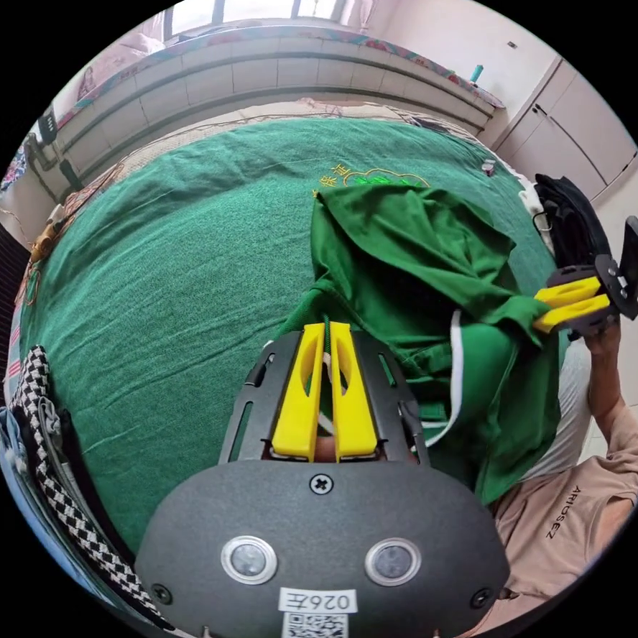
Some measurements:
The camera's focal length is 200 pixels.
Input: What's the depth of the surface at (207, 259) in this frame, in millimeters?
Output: 234 mm.
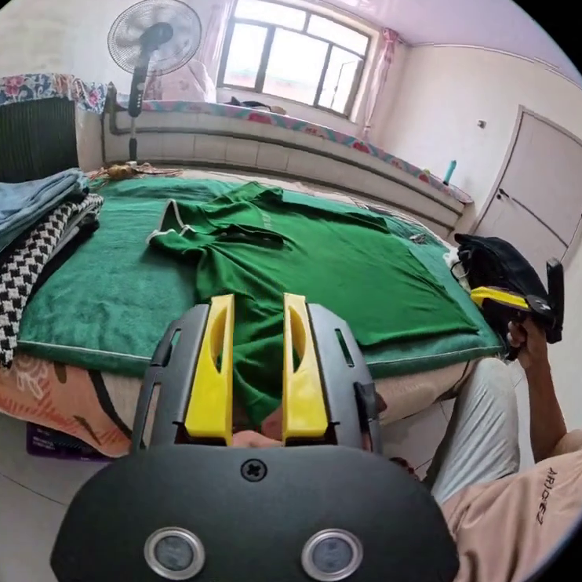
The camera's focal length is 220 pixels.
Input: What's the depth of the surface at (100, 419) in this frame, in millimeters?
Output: 169 mm.
